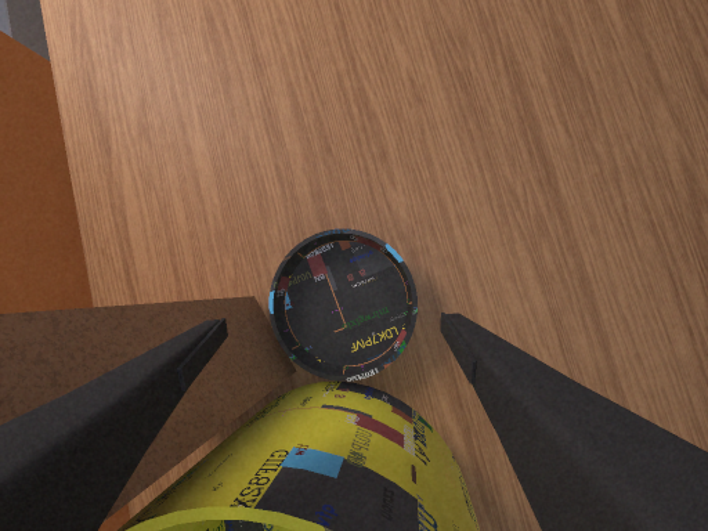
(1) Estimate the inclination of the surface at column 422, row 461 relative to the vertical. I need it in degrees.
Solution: roughly 0°
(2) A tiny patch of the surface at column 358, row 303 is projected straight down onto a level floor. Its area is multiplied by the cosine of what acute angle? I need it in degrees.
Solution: roughly 0°
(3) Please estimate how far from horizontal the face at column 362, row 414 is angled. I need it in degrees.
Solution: roughly 90°
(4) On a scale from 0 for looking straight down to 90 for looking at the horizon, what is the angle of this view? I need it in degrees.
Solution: roughly 10°
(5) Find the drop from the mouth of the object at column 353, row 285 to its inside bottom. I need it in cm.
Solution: roughly 1.6 centimetres
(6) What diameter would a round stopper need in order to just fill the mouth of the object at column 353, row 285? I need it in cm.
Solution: roughly 10.7 centimetres
